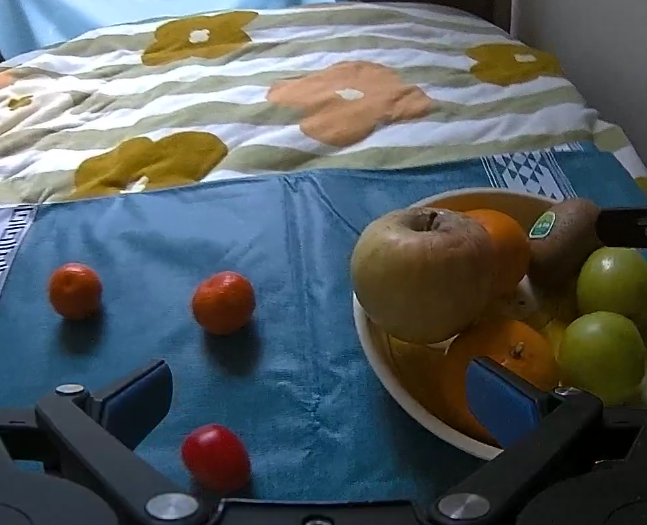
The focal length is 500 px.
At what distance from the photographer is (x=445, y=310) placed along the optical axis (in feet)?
0.734

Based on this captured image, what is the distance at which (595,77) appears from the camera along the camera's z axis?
39.77 inches

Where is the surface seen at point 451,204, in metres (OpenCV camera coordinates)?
(0.086, -0.039, 0.324)

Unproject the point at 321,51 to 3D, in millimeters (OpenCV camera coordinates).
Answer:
(-4, -446, 984)

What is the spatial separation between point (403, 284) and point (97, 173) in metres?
0.674

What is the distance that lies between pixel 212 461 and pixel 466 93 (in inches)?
33.05

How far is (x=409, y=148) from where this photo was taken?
2.498 feet

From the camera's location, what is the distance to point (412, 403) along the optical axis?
8.77 inches

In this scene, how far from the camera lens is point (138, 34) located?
43.16 inches

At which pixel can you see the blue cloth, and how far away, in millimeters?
(300, 257), 336 millimeters

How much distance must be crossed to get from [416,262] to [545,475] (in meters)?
0.153

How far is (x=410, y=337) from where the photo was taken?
0.772 ft

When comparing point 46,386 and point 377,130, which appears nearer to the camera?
point 46,386

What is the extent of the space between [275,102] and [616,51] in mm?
781

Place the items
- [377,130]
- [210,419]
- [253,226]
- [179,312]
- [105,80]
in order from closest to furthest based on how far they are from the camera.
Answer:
1. [210,419]
2. [179,312]
3. [253,226]
4. [377,130]
5. [105,80]

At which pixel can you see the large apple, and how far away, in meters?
(423, 273), 0.219 meters

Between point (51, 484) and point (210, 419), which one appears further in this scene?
point (210, 419)

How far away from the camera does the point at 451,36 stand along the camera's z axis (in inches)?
41.69

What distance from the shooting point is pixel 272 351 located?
285mm
